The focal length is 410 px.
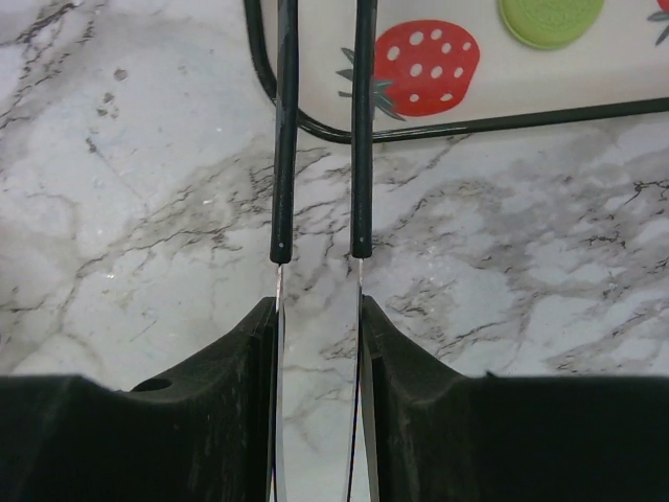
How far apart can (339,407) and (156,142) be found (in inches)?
6.22

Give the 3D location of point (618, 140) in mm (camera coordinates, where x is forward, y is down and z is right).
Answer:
(196, -55, 135)

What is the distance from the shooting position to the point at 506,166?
196 mm

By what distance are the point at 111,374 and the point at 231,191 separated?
0.367 ft

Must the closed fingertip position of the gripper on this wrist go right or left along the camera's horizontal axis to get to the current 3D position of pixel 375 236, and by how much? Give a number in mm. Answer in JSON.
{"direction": "right", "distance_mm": 24}

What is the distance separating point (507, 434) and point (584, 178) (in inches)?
8.07

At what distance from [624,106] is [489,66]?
0.060 metres

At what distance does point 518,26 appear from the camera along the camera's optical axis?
17.8 centimetres

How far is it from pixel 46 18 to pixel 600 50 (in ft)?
0.825

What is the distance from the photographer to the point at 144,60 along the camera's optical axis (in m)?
0.185

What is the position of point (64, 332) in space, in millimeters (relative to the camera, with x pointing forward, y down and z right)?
(202, 39, -136)

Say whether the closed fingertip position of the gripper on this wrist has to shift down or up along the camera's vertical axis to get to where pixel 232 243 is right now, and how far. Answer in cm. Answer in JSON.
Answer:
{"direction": "up", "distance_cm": 2.5}

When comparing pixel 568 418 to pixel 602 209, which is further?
pixel 602 209

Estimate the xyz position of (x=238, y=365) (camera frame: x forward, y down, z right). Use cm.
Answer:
(8.5, 2.3, -2.0)

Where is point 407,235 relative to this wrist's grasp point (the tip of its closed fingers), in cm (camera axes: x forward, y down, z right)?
(5.1, -2.8, 4.0)

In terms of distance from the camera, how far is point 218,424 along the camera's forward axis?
66mm

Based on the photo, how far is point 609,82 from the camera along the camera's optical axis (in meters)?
0.187

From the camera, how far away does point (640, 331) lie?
209 millimetres

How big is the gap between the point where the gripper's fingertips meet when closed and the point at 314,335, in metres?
0.061

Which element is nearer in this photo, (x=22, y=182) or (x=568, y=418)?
(x=568, y=418)

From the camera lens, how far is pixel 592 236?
20.2cm

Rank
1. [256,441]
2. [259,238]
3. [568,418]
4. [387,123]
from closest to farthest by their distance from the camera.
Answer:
[568,418] < [256,441] < [387,123] < [259,238]

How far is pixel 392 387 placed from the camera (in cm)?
6.9

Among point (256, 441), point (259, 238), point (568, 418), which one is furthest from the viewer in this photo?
point (259, 238)

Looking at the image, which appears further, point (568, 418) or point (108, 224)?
point (108, 224)

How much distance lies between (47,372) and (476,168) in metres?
0.236

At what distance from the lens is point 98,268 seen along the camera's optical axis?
198 millimetres
